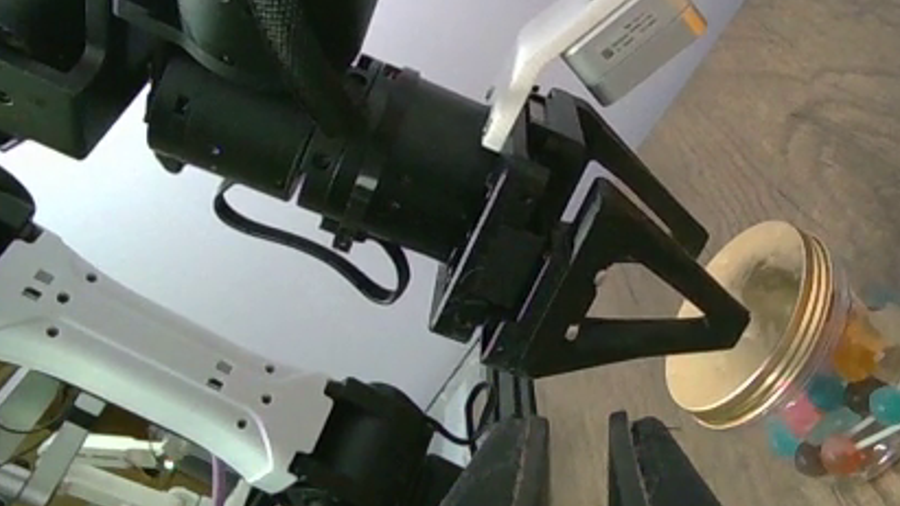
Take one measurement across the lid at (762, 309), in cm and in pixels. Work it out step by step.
Actual size: about 7.8 cm
Edges: (711, 426), (797, 231)
Apparent size = sqrt((797 - 711)^2 + (426 - 231)^2) = 213 px
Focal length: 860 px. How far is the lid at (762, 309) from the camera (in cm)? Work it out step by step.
Distance from the camera = focal length * actual size / apparent size = 860 * 7.8 / 213 = 31.5 cm
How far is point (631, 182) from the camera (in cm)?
34.2
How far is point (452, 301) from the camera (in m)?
0.26
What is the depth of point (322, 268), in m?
0.82
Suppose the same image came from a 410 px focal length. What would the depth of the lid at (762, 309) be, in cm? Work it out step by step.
Distance from the camera = focal length * actual size / apparent size = 410 * 7.8 / 213 = 15.0 cm
